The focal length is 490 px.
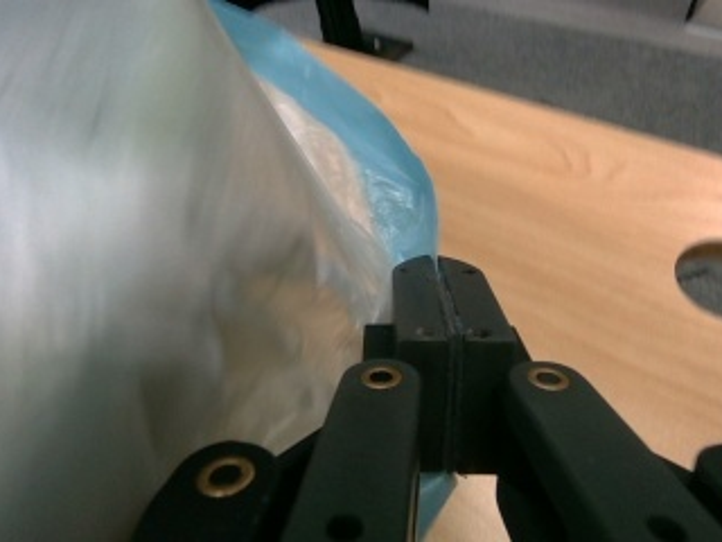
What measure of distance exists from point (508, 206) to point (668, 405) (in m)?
0.136

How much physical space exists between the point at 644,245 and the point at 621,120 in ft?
3.607

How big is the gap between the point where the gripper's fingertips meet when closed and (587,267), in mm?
177

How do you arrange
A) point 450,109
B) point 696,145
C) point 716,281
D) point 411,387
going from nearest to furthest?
point 411,387
point 716,281
point 450,109
point 696,145

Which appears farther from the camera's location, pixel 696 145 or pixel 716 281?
pixel 696 145

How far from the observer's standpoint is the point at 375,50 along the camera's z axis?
5.035 ft

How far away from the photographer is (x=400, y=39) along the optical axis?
155.1cm

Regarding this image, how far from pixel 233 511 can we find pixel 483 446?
4.3 centimetres

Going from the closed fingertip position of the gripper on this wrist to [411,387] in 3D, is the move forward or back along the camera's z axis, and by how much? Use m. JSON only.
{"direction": "back", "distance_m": 0.043}

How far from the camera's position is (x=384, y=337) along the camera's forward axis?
9.0 centimetres

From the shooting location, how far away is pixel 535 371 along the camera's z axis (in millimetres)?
72

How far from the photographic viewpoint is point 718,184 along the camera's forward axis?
0.268 meters

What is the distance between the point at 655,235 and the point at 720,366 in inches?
3.07

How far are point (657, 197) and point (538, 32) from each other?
4.648ft

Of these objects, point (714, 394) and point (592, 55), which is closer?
point (714, 394)

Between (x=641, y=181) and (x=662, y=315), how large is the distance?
91 millimetres

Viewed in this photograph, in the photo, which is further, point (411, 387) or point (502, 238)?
point (502, 238)

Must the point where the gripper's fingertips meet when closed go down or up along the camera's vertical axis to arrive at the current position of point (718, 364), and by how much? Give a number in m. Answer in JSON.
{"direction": "down", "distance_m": 0.036}

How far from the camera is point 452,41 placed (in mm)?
1525

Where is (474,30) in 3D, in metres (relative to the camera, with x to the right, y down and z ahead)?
(0.365, -0.767, 1.538)

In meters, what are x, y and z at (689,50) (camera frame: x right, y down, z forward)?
(0.890, -0.597, 1.266)

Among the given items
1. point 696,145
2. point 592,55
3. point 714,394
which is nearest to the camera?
point 714,394

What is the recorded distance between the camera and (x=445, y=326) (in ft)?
0.275

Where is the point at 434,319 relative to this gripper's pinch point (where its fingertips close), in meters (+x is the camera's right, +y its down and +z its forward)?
(-0.003, 0.002, -0.026)

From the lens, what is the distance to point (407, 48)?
4.966 ft

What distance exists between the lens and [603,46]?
135.5 cm

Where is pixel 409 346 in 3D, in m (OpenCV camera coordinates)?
(0.008, 0.012, 0.079)
